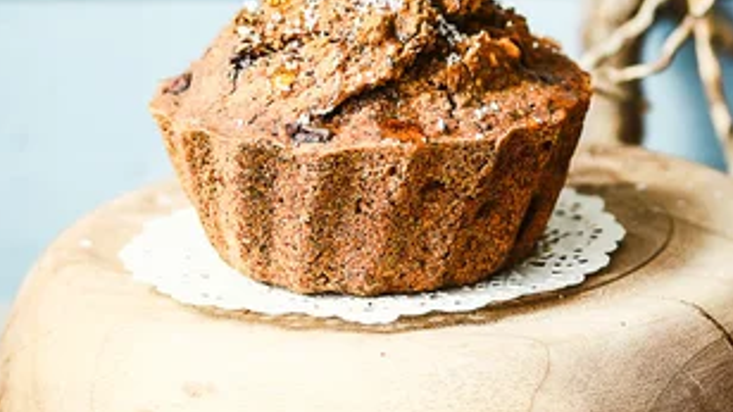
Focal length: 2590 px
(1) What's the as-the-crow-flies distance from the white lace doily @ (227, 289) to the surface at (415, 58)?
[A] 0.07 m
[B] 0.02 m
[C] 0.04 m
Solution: A
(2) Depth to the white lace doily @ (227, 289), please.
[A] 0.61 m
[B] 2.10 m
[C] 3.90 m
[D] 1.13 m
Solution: A
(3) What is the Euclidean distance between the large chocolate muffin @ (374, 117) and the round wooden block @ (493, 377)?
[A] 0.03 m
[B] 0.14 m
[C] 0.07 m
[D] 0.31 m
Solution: C
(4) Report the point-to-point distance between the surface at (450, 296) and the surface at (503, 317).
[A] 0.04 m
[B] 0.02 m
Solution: B
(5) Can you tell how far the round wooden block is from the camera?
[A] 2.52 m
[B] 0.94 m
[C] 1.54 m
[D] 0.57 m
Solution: D
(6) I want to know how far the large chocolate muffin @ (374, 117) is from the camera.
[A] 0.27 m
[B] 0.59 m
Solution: B
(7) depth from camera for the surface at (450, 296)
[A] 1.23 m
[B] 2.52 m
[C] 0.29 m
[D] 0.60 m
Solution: D
